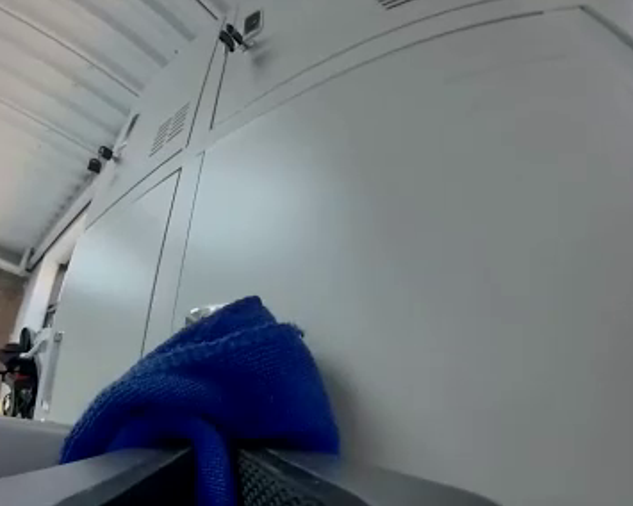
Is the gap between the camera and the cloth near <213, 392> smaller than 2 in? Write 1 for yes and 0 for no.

0

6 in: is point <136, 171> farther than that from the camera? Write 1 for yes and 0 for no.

1

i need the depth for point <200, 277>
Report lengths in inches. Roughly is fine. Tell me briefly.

The estimated depth of point <200, 277> from the camera is 6 in.

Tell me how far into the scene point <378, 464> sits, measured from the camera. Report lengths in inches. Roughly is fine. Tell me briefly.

In this image, the depth of point <378, 464> is roughly 3 in.

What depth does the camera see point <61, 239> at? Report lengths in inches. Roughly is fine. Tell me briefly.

From where the picture was taken, point <61, 239> is about 87 in away.

